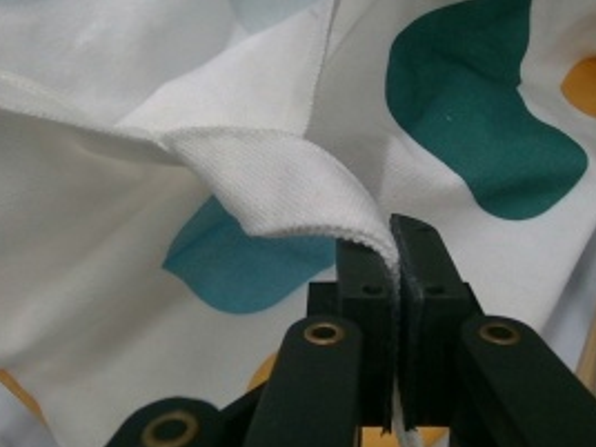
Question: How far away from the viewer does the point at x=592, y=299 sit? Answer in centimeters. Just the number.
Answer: 21

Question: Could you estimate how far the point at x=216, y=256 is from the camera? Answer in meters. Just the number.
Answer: 0.20

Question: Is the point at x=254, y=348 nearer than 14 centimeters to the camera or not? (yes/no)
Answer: No

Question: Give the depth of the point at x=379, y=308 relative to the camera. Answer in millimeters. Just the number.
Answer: 78

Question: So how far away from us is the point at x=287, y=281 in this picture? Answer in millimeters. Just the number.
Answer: 198

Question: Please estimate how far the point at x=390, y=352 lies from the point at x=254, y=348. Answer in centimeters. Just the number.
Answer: 11

